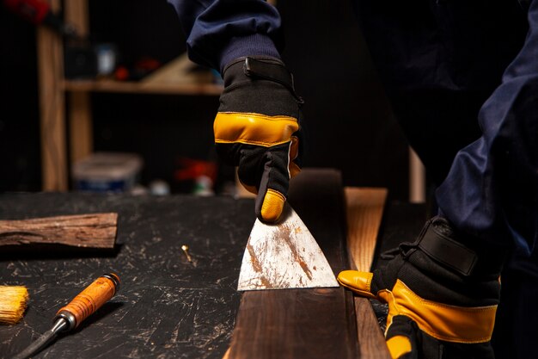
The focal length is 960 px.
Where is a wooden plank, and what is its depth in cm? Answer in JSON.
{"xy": [363, 224], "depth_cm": 133.9}
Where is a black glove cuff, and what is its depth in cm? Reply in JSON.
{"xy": [459, 250], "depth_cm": 100.0}
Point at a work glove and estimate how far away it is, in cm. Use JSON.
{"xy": [259, 129], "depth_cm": 113.1}
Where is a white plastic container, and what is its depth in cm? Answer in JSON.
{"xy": [106, 172], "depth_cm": 216.7}
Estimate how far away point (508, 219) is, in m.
1.00
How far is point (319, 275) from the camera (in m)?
1.08
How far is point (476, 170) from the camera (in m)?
0.99
